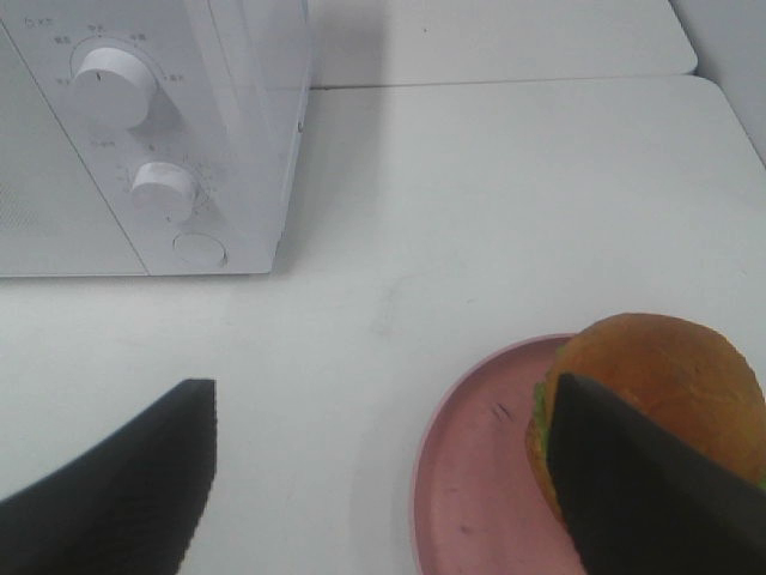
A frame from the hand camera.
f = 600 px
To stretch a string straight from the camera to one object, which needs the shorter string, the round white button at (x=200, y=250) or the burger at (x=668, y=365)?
the burger
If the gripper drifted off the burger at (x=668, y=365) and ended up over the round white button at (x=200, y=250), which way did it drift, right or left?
left
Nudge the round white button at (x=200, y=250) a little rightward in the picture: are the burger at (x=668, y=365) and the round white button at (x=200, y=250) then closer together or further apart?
closer together
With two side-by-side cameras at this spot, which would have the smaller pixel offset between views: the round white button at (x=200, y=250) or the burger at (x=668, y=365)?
the round white button
